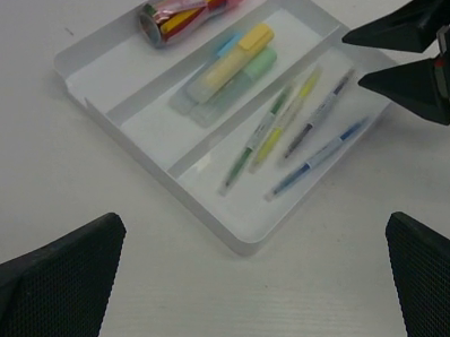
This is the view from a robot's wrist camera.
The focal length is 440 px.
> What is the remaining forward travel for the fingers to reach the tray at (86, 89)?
0.273 metres.
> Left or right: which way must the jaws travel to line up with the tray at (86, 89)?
Left.
